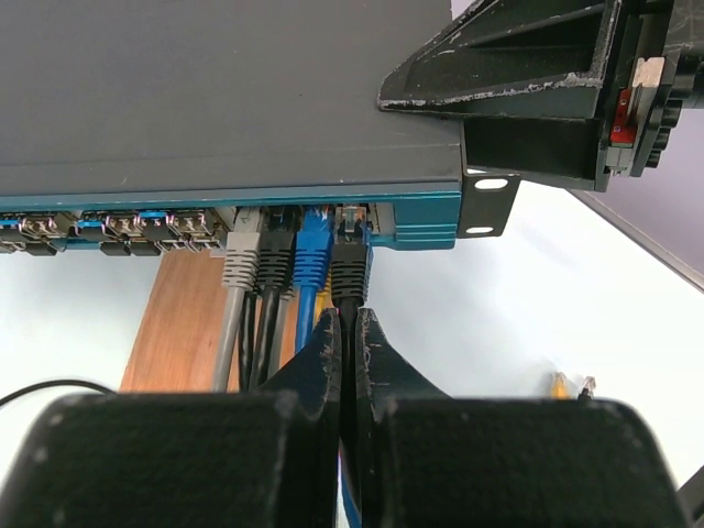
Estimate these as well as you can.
- switch position in the image: (220, 88)
- black plug position in the image: (350, 270)
- nearest pick (the spot at pixel (208, 85), the spot at pixel (41, 260)): the spot at pixel (208, 85)
- distance camera to the spot at pixel (185, 491): 0.030 metres
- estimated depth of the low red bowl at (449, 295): no low red bowl in this image
